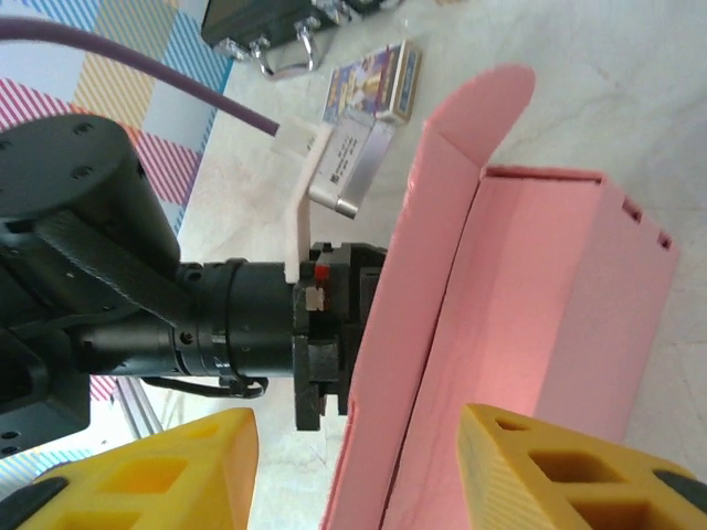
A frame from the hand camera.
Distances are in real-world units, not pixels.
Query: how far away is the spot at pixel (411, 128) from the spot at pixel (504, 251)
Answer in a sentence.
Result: It comes to 214 mm.
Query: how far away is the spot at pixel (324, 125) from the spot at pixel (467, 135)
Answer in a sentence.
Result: It comes to 73 mm.
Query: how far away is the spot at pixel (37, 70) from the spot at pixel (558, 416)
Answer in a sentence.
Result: It comes to 652 mm.
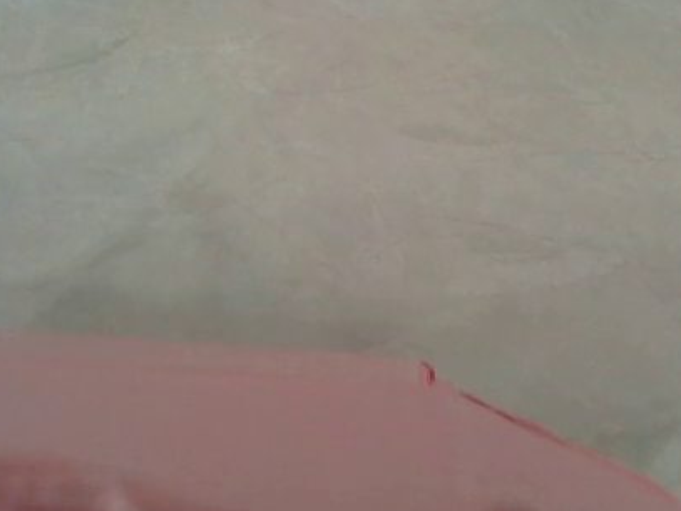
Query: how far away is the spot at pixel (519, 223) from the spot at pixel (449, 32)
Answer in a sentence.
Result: It comes to 137 mm.
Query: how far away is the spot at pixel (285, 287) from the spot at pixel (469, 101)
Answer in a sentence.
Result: It comes to 131 mm.
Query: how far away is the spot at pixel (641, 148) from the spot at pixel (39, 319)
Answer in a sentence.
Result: It comes to 245 mm.
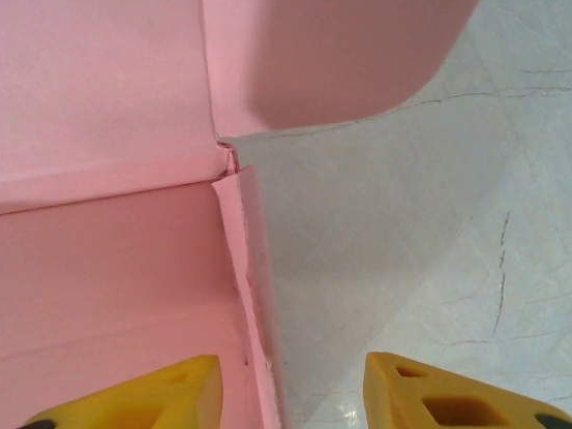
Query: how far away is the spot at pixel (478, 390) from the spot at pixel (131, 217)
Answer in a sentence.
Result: It comes to 104 mm.
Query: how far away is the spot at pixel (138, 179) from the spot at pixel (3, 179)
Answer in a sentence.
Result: It comes to 37 mm.
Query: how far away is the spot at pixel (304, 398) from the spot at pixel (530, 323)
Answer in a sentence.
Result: It comes to 90 mm.
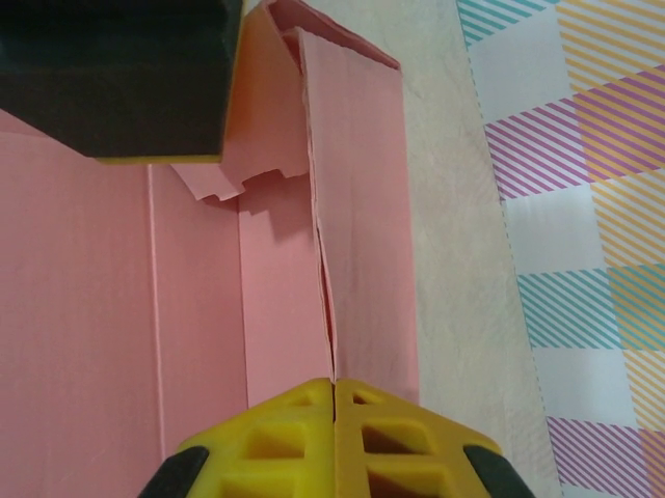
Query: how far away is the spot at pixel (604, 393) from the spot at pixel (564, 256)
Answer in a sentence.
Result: It comes to 154 mm.
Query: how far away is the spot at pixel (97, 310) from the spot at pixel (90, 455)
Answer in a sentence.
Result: It comes to 53 mm.
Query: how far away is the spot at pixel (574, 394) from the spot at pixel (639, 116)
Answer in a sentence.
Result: It comes to 296 mm.
